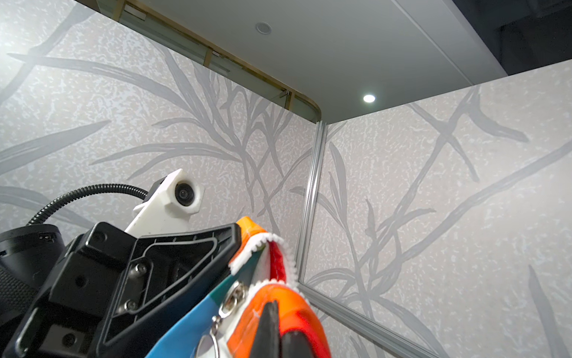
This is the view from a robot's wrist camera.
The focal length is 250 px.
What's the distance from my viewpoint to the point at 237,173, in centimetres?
Somewhere near 76.6 cm.
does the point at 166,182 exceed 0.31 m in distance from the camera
no
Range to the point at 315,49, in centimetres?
I'd say 219.8 cm.
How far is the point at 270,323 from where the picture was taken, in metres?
It's 0.080 m away.
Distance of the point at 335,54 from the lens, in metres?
Roughly 2.212 m.
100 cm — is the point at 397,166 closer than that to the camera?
yes
